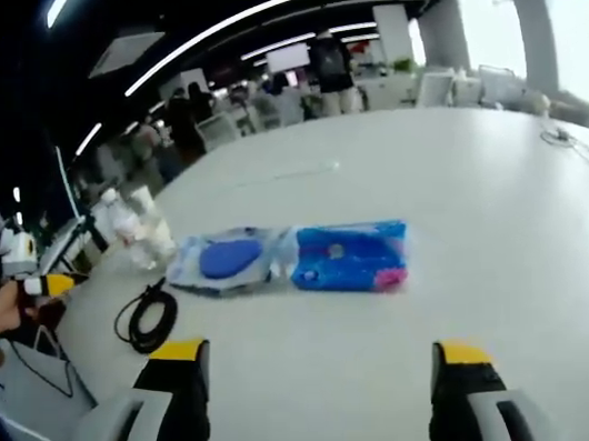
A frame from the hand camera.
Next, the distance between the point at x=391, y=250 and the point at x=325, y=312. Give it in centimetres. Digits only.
9.8
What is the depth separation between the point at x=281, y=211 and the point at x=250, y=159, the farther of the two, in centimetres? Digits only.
35.4
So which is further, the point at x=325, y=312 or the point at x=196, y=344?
point at x=325, y=312
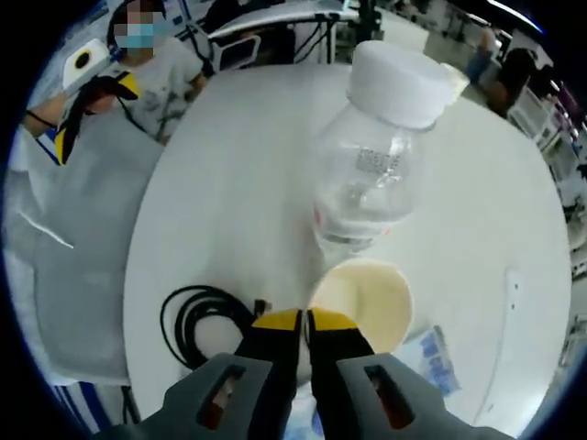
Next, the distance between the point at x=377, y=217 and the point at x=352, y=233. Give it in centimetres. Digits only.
2.3
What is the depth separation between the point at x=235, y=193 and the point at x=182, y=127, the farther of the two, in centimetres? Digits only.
5.8
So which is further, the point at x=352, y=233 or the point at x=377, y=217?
point at x=352, y=233
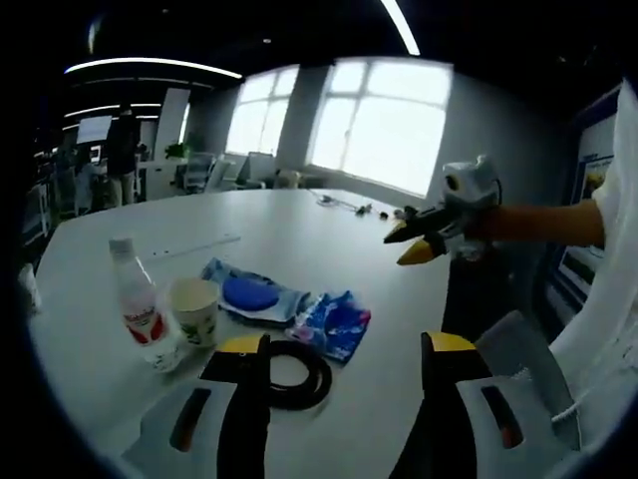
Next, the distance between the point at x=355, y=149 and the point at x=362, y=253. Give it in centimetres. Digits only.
224.7
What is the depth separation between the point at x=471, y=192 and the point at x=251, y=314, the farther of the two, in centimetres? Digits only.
6.4
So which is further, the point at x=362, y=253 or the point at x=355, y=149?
point at x=355, y=149
